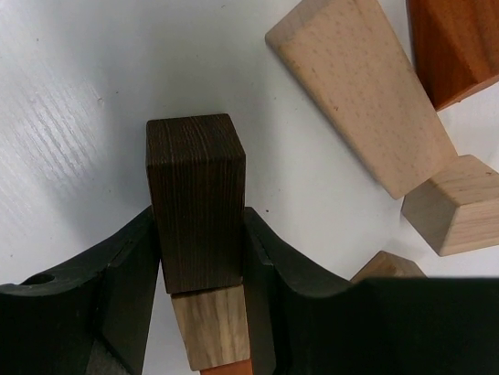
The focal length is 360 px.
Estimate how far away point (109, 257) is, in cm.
8.9
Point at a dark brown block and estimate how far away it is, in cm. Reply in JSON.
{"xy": [195, 155], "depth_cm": 10.6}
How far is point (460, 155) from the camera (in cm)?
16.1
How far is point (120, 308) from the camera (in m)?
0.086
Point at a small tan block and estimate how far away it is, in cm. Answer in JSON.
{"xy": [211, 316], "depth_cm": 14.8}
